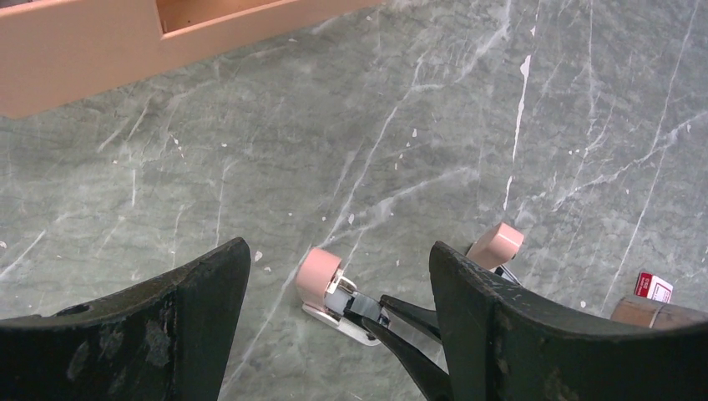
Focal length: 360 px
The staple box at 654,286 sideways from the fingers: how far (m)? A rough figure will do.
Right 0.31 metres
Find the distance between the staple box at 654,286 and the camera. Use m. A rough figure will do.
About 0.36 metres
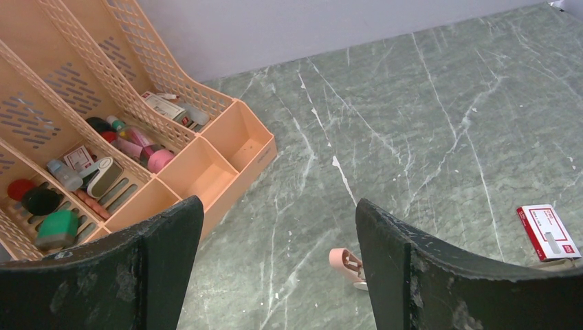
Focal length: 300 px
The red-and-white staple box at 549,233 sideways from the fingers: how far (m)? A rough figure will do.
Right 0.32 metres
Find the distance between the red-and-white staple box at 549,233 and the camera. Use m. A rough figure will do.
About 0.36 metres
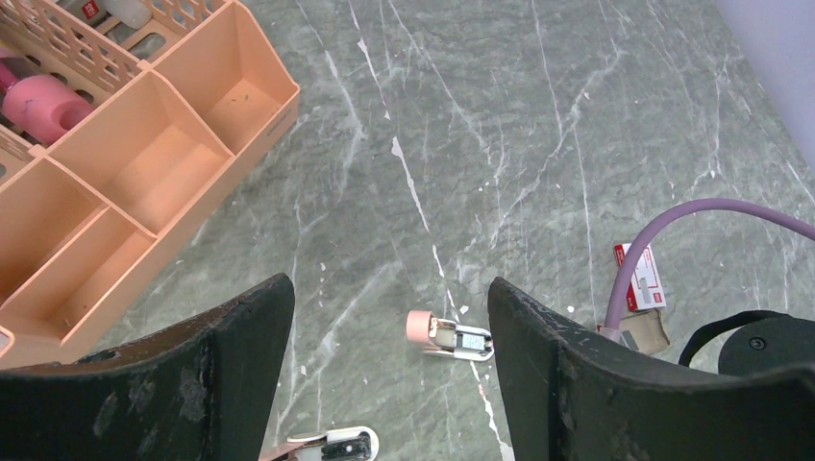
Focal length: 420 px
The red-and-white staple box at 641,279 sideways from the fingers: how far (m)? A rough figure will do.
Right 0.24 metres
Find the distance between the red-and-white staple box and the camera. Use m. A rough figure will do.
About 0.42 metres
